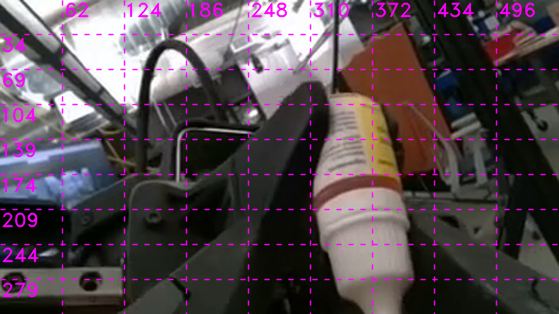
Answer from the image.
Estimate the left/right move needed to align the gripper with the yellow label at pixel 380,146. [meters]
0.009 metres to the right
